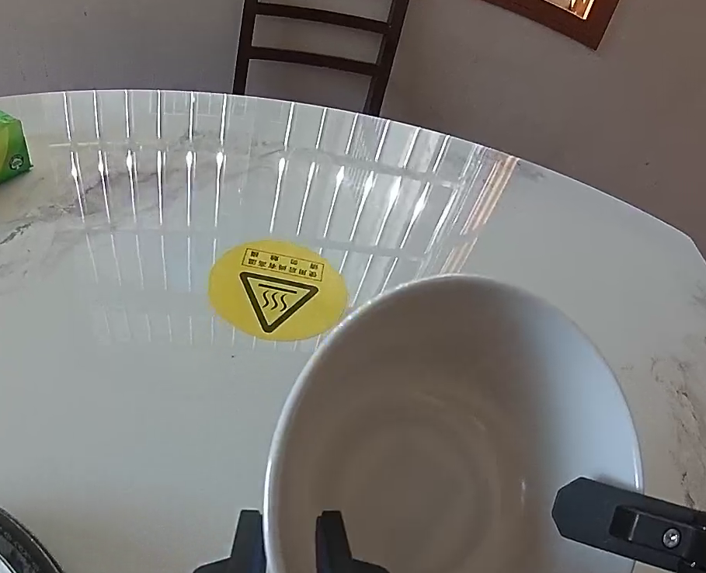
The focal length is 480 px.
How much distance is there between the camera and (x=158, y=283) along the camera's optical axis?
31.6 cm

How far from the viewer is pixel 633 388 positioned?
37.7 cm

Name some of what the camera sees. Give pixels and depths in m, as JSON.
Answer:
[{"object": "blue-rimmed plate", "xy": [41, 560], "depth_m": 0.150}, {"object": "white bowl", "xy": [453, 467], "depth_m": 0.149}, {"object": "dark chair", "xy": [321, 32], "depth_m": 0.989}, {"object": "marble table", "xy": [64, 389], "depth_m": 0.241}, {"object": "yellow heat-warning sticker", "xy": [278, 292], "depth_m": 0.336}]

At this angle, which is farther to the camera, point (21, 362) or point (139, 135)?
point (139, 135)

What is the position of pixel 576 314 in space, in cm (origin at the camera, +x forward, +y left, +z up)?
(42.0, -21.3, -1.6)

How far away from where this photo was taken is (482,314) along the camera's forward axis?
14.1 centimetres

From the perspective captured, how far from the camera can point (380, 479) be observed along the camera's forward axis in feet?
0.465

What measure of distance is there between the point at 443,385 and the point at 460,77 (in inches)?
44.69

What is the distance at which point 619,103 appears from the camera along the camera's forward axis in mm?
1149

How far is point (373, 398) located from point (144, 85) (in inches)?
44.78

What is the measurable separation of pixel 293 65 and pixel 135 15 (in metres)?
0.384

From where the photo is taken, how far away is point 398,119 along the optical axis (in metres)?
1.180

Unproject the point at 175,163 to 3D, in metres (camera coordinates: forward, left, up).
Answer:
(0.423, 0.163, 0.124)

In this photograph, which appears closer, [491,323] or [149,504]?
[491,323]

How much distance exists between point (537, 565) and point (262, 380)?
0.642 feet

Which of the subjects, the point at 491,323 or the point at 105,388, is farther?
the point at 105,388

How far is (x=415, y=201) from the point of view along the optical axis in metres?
0.468

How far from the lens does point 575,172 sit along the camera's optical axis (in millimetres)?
1322
